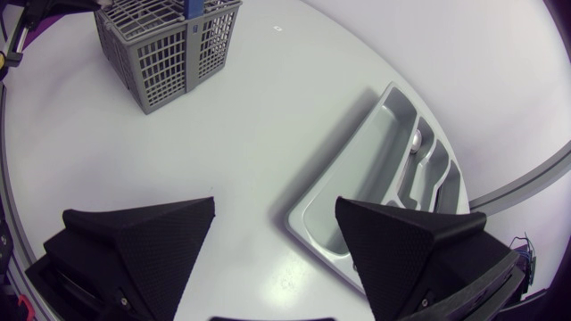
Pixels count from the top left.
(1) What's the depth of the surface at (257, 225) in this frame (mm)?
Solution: 212 mm.
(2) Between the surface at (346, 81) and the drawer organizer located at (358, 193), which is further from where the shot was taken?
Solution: The surface at (346, 81).
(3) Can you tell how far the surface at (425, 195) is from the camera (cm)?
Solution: 31.3 cm.
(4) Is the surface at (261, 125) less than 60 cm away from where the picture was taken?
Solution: Yes.
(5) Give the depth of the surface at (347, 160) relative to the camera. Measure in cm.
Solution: 29.1 cm.
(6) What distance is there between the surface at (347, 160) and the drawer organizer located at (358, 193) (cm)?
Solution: 5.1 cm.
